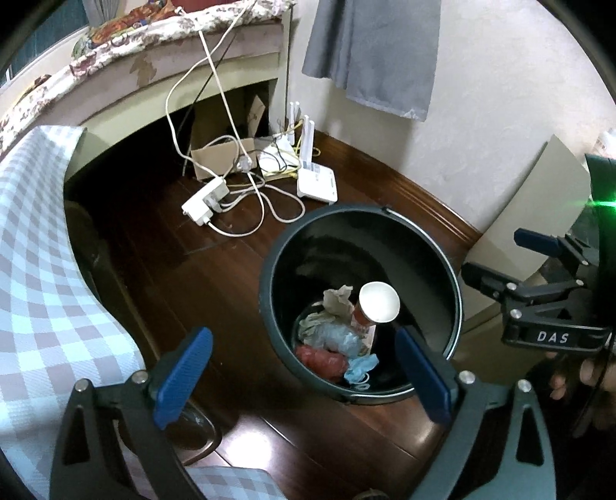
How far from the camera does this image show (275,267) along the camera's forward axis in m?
0.251

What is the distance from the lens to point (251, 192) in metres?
0.628

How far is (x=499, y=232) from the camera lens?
15.23 inches

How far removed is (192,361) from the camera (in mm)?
86

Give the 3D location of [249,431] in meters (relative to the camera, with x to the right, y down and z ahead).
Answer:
(-0.093, 0.309, 0.342)

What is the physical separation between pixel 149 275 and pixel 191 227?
16.7 centimetres

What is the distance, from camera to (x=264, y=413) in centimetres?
36.4

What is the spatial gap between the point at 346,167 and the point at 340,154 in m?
0.054

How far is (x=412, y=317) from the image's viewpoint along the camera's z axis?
338mm

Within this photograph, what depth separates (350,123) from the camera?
24.40 inches

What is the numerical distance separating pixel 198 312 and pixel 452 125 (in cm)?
71.9

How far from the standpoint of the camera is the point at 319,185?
620mm

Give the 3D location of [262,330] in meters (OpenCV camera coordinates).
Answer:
(-0.075, 0.133, 0.446)

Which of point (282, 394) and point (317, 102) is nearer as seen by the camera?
point (282, 394)

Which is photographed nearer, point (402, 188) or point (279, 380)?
point (279, 380)

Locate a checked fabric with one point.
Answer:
(42, 269)

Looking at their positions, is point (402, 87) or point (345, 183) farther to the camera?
point (345, 183)

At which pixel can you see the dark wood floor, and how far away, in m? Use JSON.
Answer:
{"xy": [200, 269], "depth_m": 0.503}

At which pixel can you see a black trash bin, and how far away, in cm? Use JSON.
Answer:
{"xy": [266, 292], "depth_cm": 23.2}

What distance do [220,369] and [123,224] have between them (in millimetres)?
521
